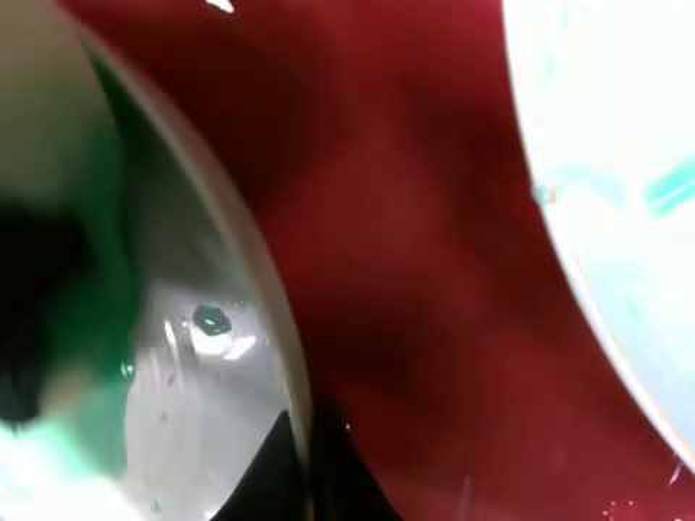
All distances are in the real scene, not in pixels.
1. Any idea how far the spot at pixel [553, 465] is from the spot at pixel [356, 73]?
roughly 7.5 cm
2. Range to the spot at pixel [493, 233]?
roughly 7.7 cm
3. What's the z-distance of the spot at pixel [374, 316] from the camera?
roughly 8.8 cm
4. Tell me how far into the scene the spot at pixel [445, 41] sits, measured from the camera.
roughly 7.2 cm
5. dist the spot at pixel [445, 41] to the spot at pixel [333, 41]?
roughly 1.8 cm
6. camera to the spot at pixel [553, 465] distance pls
roughly 8.4 cm
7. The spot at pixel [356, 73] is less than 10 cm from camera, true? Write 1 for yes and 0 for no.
1
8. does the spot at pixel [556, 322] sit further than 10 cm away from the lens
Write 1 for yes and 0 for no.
0
